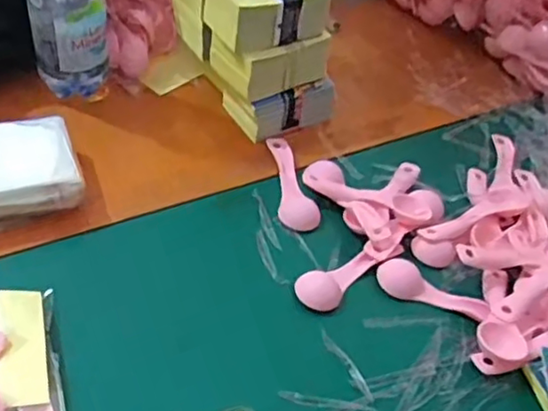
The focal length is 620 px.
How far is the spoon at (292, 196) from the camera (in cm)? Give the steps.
Edges: (267, 139), (310, 231)
Actual span parallel to the image plane ~ 9.2 cm
Span in pixels = sqrt((310 - 267)**2 + (231 - 139)**2) = 102 px
Depth = focal length * actual span / span in pixels = 620 * 9.2 / 102 = 55.9 cm
